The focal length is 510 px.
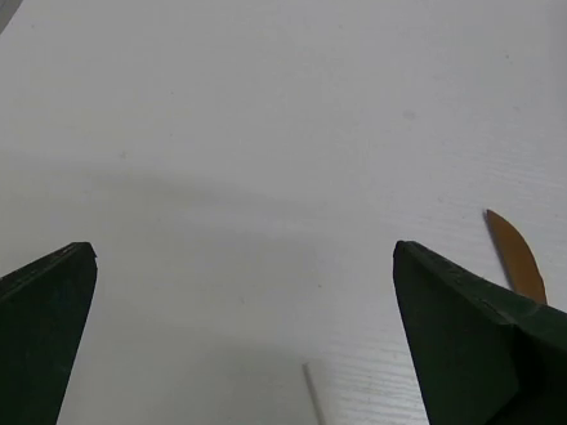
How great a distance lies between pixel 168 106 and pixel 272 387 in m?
0.157

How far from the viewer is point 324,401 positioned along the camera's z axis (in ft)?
0.656

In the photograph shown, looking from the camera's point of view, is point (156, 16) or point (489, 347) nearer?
point (489, 347)

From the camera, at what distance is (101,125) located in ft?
0.863

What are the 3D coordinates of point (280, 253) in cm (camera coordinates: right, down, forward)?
(-0.2, 1.8, 23.1)

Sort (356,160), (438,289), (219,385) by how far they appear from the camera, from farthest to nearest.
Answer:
(356,160) > (219,385) > (438,289)

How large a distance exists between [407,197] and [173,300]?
0.122 meters

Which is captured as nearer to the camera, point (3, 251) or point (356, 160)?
point (3, 251)

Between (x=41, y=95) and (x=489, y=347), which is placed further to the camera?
(x=41, y=95)

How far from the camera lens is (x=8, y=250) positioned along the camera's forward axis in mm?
225

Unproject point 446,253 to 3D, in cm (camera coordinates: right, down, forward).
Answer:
(7.5, 1.9, 23.5)

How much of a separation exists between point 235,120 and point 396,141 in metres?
0.086

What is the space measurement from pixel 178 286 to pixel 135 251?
27mm

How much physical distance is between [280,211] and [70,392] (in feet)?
0.388

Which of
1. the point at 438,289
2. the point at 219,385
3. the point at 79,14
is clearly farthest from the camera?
the point at 79,14

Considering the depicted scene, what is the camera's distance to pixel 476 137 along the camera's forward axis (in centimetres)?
27.0

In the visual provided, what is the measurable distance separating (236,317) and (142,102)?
0.133m

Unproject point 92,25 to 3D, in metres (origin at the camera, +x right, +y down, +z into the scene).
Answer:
(-0.118, -0.116, 0.301)

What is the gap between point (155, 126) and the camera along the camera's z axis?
0.264m

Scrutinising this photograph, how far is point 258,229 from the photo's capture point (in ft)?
0.775

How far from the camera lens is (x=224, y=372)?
0.204 metres

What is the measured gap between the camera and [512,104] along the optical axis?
28.3 cm

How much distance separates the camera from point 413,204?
0.812 feet
